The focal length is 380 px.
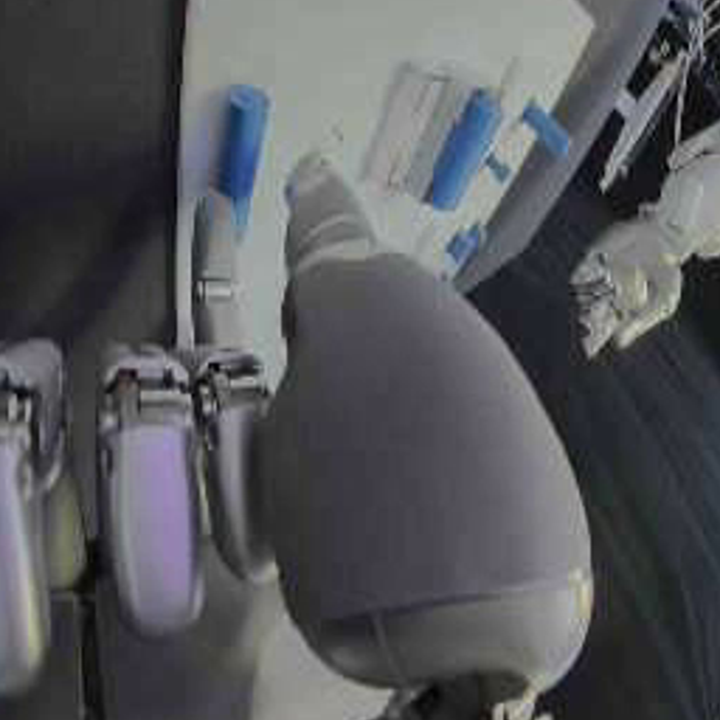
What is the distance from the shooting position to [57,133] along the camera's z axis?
0.241 feet

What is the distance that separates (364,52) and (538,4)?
16.0 cm

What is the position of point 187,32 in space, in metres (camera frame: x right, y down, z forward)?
(-0.046, -0.073, 0.082)

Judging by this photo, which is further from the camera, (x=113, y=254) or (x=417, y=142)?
(x=417, y=142)

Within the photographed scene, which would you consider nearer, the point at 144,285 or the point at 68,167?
the point at 68,167

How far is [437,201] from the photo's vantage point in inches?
8.63

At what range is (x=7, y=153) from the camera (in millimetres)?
65

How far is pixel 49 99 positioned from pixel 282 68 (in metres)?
0.078

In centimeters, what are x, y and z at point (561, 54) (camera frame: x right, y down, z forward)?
(18.6, -20.3, 27.0)

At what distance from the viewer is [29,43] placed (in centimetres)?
5.3

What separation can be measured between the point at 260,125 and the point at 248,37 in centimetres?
2.3

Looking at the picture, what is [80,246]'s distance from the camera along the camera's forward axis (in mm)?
101

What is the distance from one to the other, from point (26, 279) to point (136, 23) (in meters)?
0.076

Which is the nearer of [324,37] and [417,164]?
[324,37]

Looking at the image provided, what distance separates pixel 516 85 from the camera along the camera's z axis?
0.243 metres

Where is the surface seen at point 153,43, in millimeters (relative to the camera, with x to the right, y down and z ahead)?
(-55, -70, 79)

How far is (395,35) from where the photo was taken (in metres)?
0.140

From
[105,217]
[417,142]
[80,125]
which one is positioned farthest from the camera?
[417,142]

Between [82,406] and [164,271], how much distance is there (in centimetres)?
7.0

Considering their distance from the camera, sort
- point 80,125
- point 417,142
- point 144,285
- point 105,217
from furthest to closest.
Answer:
point 417,142, point 144,285, point 105,217, point 80,125

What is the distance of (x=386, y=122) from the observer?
0.177 meters

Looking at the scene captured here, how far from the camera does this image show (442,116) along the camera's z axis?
181mm
